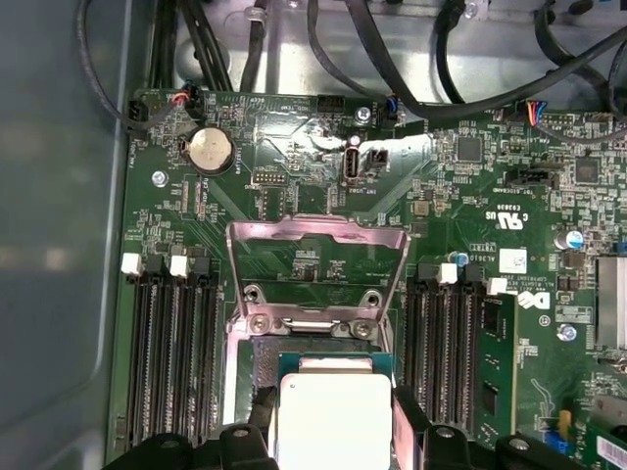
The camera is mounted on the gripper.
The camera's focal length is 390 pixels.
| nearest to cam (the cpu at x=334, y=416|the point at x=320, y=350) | The cpu at x=334, y=416. |
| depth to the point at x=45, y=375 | 14 cm. |
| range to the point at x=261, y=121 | 19 cm. |
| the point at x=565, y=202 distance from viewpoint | 19 cm. |
